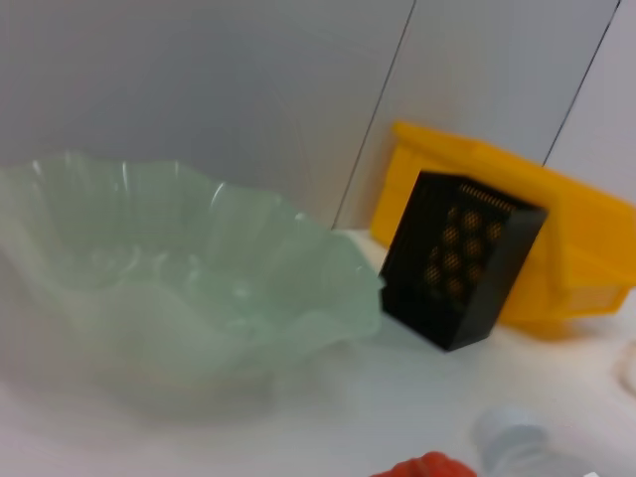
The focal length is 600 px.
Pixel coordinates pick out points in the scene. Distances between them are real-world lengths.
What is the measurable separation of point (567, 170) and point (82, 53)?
2.216 feet

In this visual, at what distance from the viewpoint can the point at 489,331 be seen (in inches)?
18.10

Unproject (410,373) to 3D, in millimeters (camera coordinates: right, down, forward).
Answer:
(61, 81, 373)

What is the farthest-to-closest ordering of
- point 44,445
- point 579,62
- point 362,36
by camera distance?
point 579,62
point 362,36
point 44,445

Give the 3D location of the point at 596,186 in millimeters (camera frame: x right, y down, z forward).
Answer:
(378, -73, 810)

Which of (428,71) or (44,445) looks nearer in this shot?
(44,445)

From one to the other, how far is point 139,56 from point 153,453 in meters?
0.250

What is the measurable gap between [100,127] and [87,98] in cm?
2.0

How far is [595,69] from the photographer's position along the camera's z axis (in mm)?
805

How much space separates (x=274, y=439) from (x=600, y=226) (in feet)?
1.343

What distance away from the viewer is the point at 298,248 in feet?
1.317

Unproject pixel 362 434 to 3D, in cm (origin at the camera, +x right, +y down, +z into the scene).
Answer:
(2.5, 9.5, 29.9)

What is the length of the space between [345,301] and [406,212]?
0.368 ft

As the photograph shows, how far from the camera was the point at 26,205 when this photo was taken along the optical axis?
336 millimetres

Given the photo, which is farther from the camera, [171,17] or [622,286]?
[622,286]

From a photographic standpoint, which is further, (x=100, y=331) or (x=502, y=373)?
(x=502, y=373)

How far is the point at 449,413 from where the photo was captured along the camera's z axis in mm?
343

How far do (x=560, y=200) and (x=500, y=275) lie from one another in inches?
3.33

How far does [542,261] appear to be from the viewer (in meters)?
0.465

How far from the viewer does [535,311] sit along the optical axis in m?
0.475

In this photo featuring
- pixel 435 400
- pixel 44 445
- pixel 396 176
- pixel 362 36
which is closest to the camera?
pixel 44 445

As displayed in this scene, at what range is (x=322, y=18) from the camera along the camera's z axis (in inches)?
18.43

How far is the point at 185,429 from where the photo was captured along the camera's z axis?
0.863 ft
